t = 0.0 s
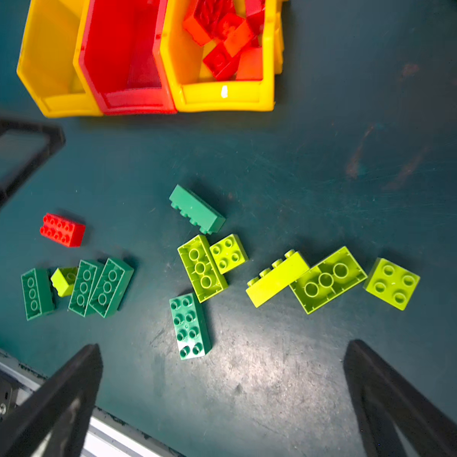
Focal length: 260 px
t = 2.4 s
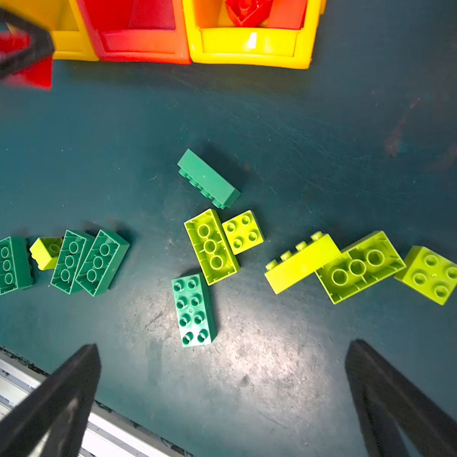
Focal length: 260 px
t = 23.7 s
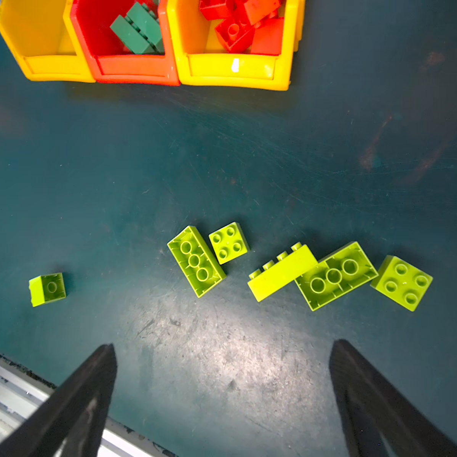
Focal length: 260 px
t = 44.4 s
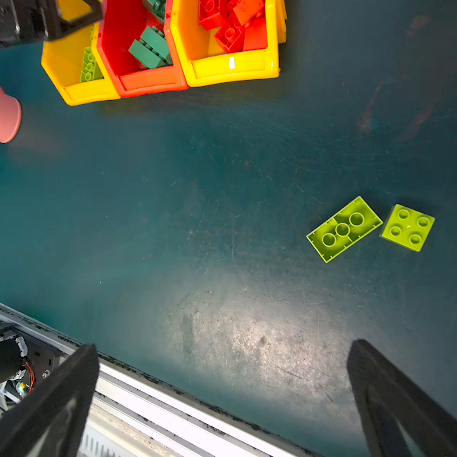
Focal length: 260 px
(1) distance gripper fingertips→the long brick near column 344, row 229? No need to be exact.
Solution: roughly 9 inches
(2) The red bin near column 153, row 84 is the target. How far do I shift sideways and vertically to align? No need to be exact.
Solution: left: 3 inches / up: 3 inches
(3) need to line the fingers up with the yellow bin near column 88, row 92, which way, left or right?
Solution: left
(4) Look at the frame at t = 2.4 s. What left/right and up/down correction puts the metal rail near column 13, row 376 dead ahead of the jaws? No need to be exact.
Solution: left: 10 inches / down: 9 inches
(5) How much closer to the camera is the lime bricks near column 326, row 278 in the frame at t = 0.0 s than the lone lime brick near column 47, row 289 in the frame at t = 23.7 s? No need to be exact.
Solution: 3 inches
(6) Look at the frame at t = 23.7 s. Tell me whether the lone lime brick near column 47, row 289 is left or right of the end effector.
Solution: left
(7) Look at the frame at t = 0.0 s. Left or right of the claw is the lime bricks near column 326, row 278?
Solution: right
